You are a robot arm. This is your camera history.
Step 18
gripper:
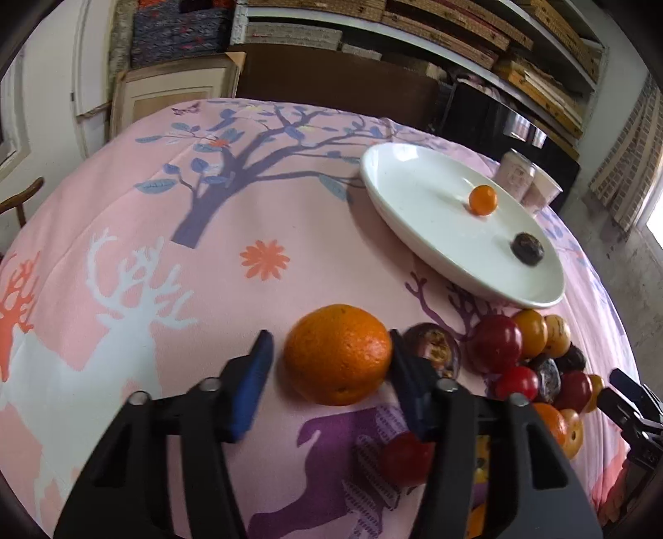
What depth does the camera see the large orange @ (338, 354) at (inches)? 3.6 inches.
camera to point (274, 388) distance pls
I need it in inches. 4.4 inches.
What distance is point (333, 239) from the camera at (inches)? 7.3 inches.
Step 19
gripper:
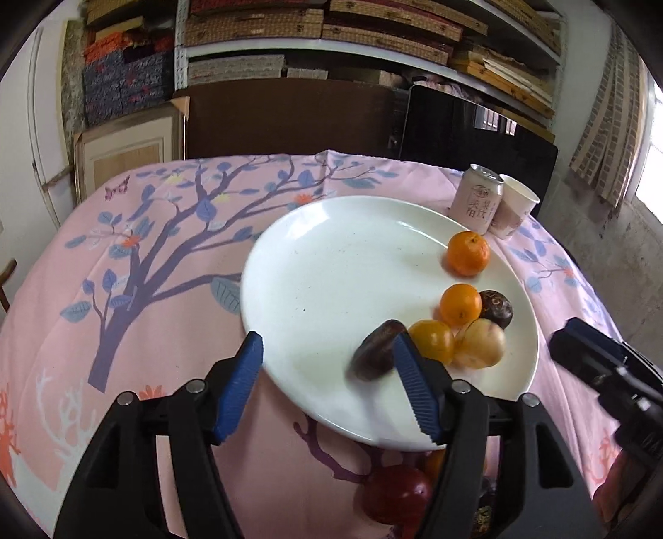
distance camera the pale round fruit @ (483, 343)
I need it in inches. 5.4 inches.
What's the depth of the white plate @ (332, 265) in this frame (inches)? 9.2 inches.
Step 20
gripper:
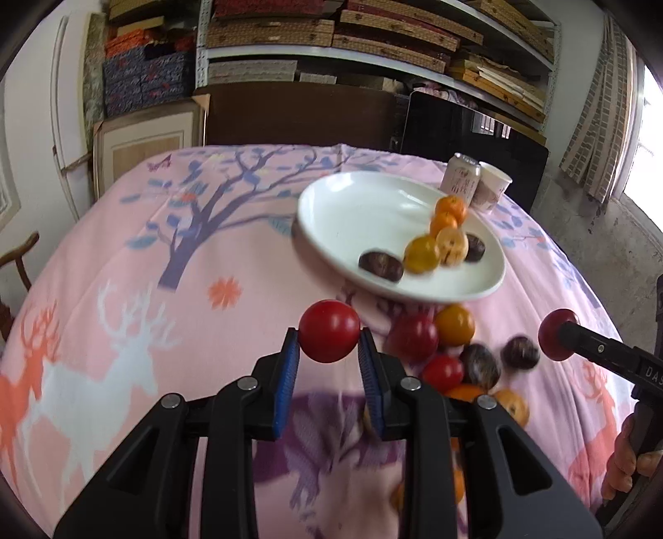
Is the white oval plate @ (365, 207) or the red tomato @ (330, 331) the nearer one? The red tomato.
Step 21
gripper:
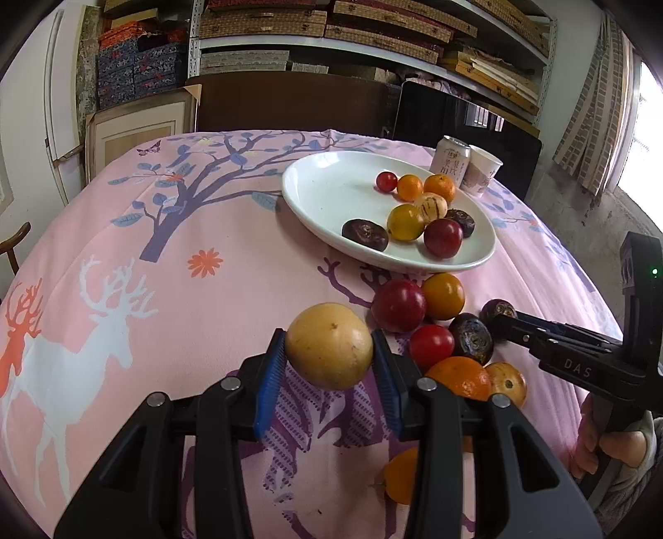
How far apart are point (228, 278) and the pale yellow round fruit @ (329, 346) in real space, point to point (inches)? 5.0 inches.
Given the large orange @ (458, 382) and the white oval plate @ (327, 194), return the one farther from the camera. The white oval plate.
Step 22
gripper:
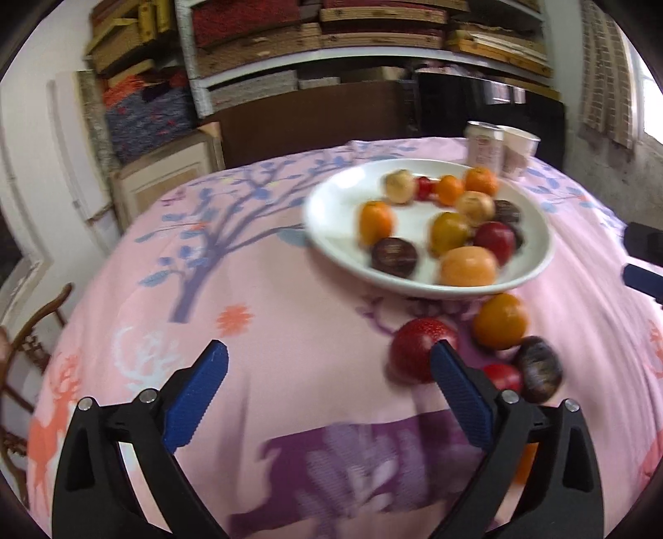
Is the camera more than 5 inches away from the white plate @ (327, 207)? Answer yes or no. Yes.
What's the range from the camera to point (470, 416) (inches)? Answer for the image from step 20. 2.4 inches.
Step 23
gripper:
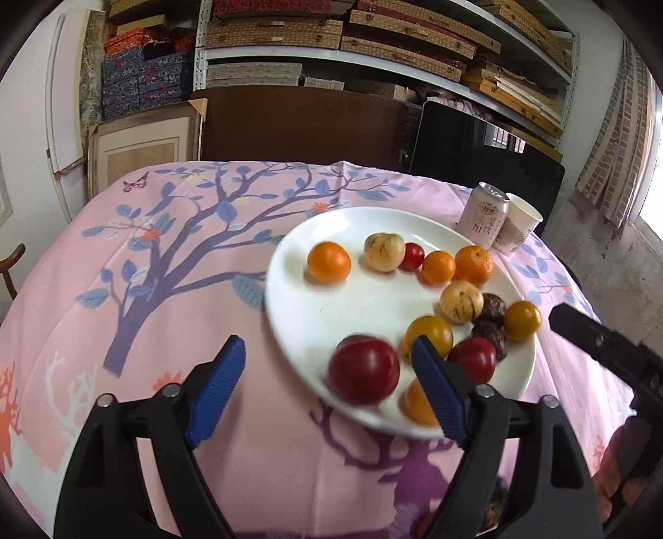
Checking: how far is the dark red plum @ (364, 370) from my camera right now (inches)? 4.6 inches.
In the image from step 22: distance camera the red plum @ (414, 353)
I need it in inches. 5.0 inches.
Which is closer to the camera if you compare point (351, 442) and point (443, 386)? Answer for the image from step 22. Point (443, 386).
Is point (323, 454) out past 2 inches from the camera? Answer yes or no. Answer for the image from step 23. Yes.
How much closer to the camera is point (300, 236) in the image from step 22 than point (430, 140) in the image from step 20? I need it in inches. 27.6 inches.
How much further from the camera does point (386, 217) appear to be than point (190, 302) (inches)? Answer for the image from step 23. 3.9 inches.
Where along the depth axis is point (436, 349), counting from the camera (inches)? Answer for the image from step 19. 5.8 inches.
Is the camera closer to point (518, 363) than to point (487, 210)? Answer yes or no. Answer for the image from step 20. Yes.
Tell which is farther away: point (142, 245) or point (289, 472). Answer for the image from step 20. Point (142, 245).
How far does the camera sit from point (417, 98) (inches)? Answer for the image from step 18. 33.2 inches.
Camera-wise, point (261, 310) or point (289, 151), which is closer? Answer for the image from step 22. Point (261, 310).
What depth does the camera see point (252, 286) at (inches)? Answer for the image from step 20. 8.6 inches.
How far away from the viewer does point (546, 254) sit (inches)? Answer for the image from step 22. 5.9 inches.
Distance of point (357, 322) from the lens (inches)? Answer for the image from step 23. 8.2 inches.
